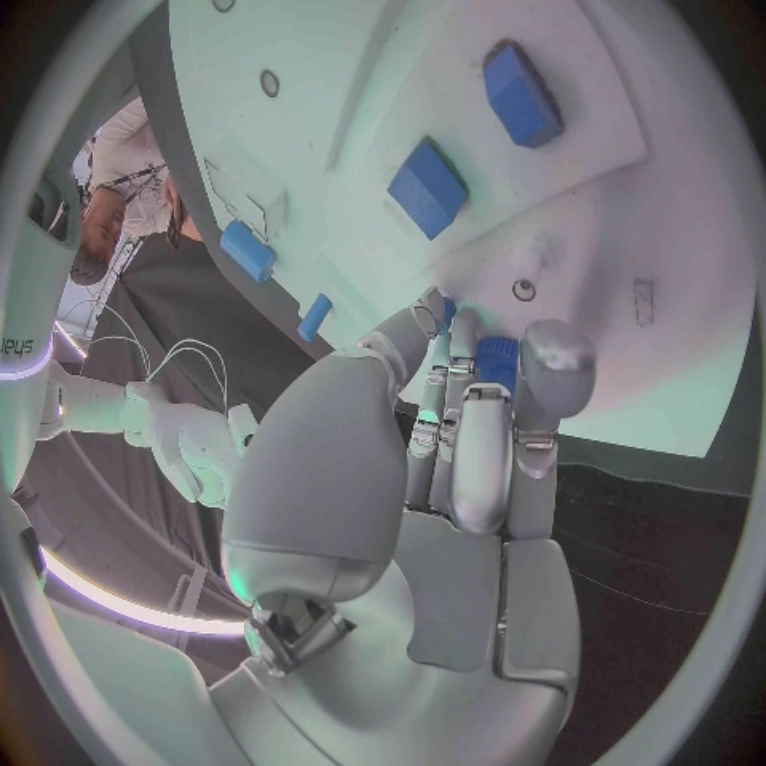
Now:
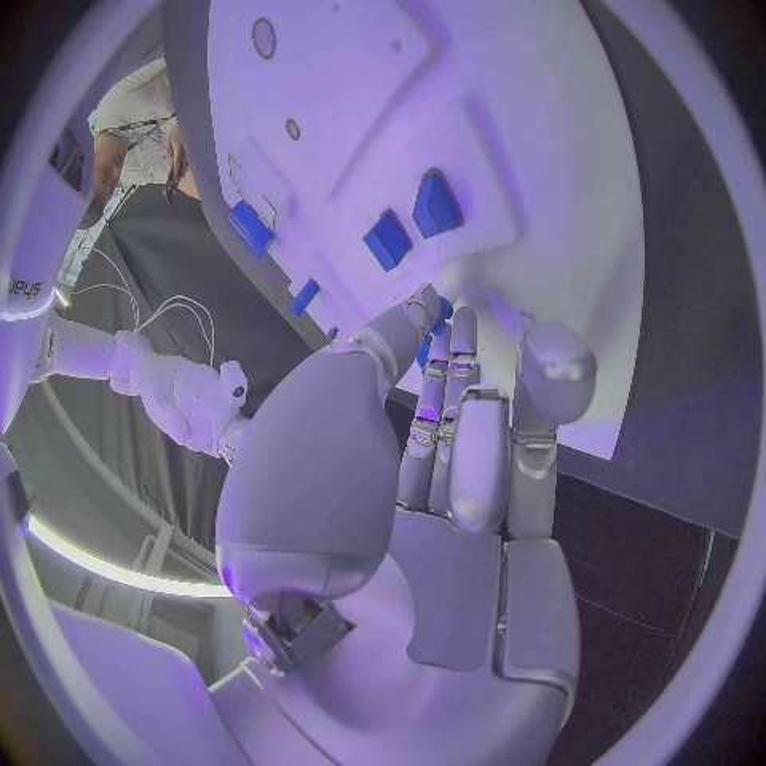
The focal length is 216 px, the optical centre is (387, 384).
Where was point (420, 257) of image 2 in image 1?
[481, 212]
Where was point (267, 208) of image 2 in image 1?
[255, 211]
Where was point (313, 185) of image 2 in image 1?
[305, 157]
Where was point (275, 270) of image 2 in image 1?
[281, 295]
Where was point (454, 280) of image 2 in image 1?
[533, 244]
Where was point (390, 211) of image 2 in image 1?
[427, 140]
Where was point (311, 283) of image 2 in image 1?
[321, 299]
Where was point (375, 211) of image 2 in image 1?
[401, 152]
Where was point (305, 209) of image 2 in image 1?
[301, 201]
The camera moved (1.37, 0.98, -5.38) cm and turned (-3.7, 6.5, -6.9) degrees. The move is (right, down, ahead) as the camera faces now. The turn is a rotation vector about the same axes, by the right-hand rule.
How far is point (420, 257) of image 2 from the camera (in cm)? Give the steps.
Same point in image 1: (481, 212)
Lens distortion: too large to triangulate
Estimated depth: about 11.9 cm
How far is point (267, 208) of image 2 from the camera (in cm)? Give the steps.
Same point in image 1: (255, 211)
Lens distortion: too large to triangulate
Estimated depth: about 16.1 cm
